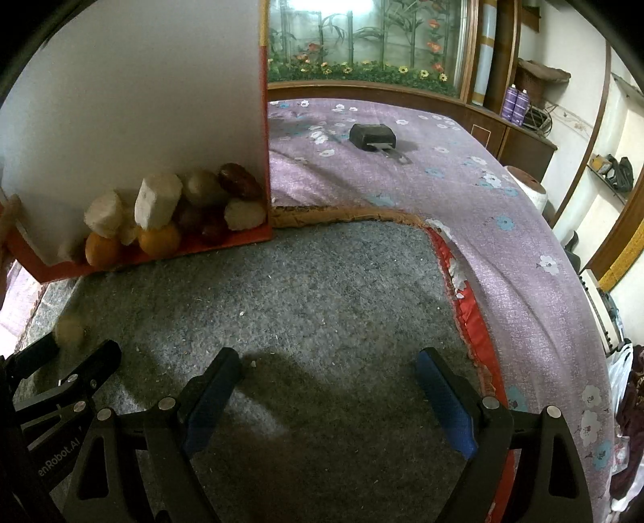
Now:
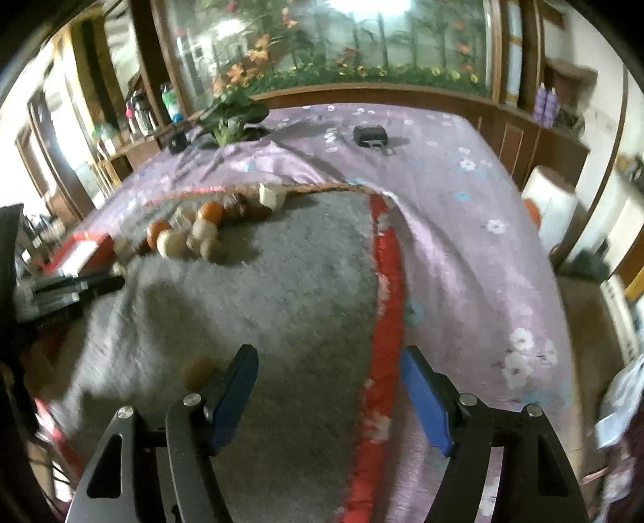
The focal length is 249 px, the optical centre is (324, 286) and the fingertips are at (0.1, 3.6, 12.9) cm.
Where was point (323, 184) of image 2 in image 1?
[347, 209]
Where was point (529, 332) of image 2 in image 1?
[598, 388]
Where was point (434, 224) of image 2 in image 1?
[496, 267]
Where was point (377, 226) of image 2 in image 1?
[452, 283]
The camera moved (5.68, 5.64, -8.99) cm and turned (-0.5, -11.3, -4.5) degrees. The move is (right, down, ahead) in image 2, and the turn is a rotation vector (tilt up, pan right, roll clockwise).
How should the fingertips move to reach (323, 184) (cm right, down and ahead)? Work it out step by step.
In image 1: (347, 209)
Lens distortion: small
Without the rotation = (347, 209) rotated by (0.5, 11.3, 4.5) degrees = (405, 207)
Parallax in x = 405 - 323 = 82 px
Pixels from centre = 405 - 324 = 81 px
Depth = (focal length * move right - pixels from centre * move ahead) / parallax = (249 * 5.68 - 81 * (-8.99)) / 82 = (1414.32 - (-728.19)) / 82 = 2142.51 / 82 = 26.1 cm
Right of the camera: about -0.2 cm
Down from the camera: about -11.3 cm
Offset = (right, down, depth) - fingertips = (-0.2, -11.3, 26.1) - (0.1, 3.6, 12.9) = (-0.3, -14.9, 13.2) cm
Would closing now pinch that exact spot? no
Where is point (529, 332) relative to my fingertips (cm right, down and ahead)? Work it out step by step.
In image 1: (598, 388)
Lens distortion: too large to triangulate
Depth by eye: about 13.4 cm
Right of the camera: about 15.1 cm
Down from the camera: about 3.4 cm
Offset = (right, down, depth) - fingertips = (15.1, 3.4, 13.4) - (0.1, 3.6, 12.9) = (15.0, -0.2, 0.5) cm
Would closing now pinch that exact spot? no
